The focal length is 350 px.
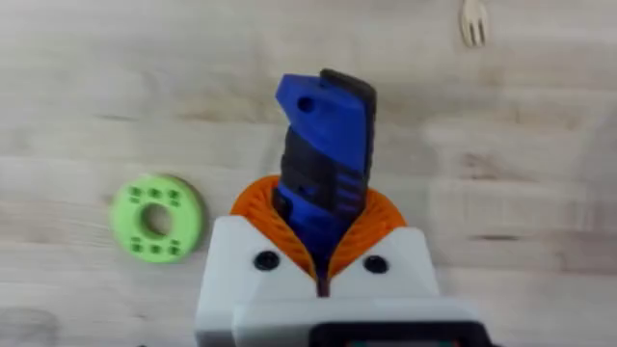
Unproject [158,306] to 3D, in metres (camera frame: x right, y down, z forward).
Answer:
(-0.168, 0.151, 0.383)

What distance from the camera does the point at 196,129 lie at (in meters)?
0.363

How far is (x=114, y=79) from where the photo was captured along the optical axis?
0.358 meters

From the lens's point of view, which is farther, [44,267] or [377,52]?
[44,267]

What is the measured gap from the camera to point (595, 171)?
35.8 centimetres

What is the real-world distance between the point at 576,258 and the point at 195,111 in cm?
42.1

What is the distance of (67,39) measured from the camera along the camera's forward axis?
1.160 ft

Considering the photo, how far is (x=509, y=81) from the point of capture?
351 millimetres

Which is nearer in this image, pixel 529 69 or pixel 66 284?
pixel 529 69

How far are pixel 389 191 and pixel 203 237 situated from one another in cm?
20.2

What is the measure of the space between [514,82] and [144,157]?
0.384m

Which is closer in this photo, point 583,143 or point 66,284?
point 583,143

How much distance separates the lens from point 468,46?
348 millimetres

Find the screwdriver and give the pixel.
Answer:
(326, 145)

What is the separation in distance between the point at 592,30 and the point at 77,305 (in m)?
0.606

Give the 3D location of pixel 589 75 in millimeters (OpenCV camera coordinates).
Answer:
(275, -92, 350)

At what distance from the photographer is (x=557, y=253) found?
1.197ft

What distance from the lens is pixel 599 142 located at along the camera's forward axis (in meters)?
0.355
